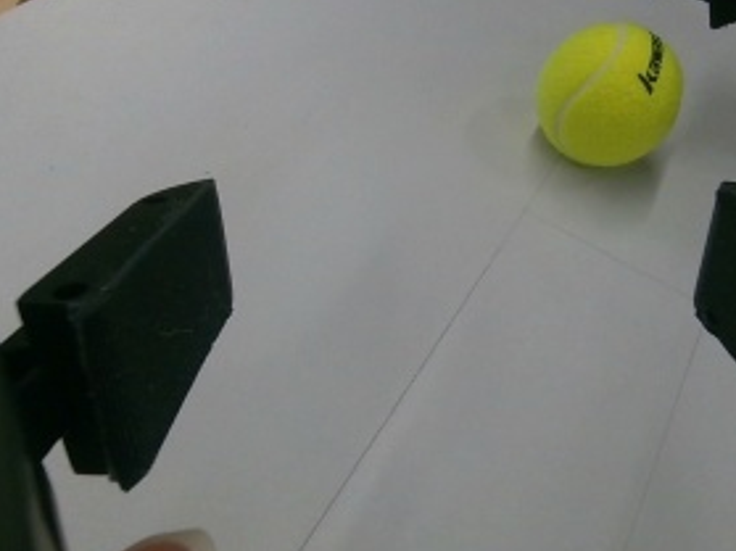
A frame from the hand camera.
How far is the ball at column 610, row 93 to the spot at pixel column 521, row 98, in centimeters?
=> Best guess: 8.0 cm.
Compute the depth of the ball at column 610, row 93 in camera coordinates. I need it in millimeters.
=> 233 mm.
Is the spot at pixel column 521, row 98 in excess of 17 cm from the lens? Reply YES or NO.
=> YES
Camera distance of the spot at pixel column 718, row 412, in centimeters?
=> The spot at pixel column 718, row 412 sits about 21.3 cm away.
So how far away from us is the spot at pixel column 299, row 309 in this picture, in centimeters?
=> About 23.3 cm.
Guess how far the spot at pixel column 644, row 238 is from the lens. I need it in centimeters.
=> 25.8 cm.
